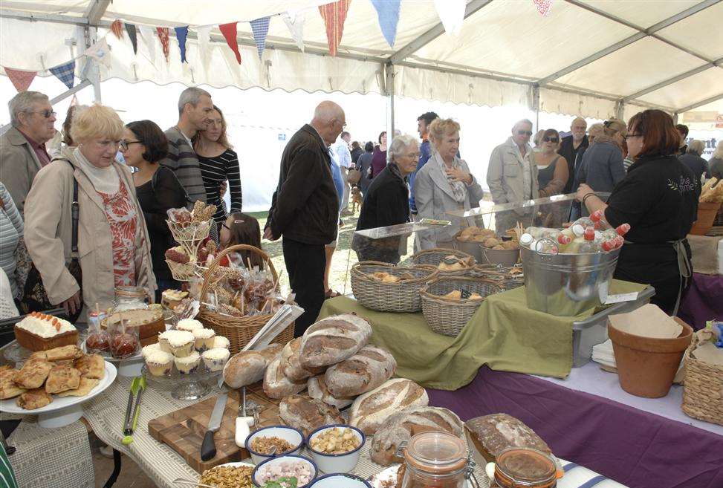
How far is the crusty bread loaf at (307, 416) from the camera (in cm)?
138.2
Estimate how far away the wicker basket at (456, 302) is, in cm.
218.8
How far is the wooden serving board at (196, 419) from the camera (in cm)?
138.8
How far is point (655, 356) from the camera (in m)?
1.690
